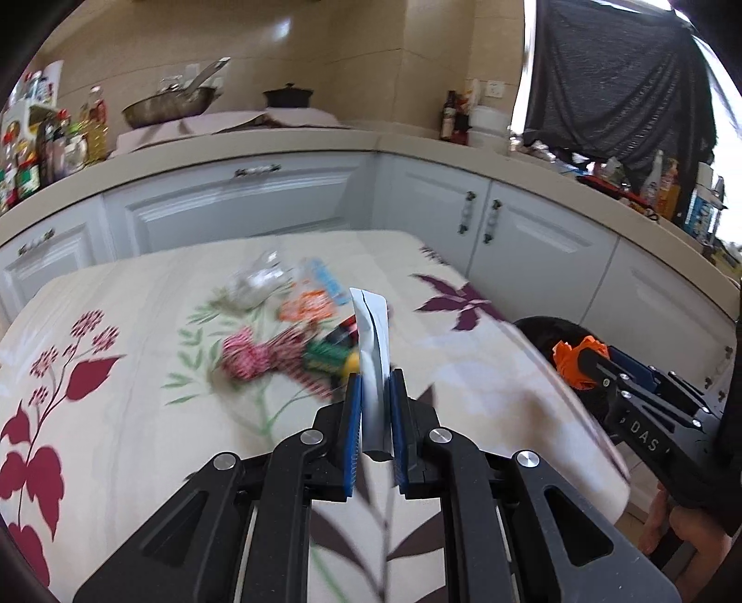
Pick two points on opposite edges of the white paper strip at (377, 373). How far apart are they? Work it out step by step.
Physical span ≈ 1.3 cm
Edge pixels: (360, 375), (390, 372)
Span in the image = √((390 - 360)² + (375 - 372)²) = 30 px
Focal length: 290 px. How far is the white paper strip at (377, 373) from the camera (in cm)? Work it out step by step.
Depth = focal length × physical span / span in the image = 290 × 1.3 / 30 = 12.6 cm
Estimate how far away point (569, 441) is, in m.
0.177
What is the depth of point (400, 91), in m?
0.798
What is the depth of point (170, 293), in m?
0.282
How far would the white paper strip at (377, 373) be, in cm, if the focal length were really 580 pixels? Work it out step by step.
Depth = focal length × physical span / span in the image = 580 × 1.3 / 30 = 25.1 cm
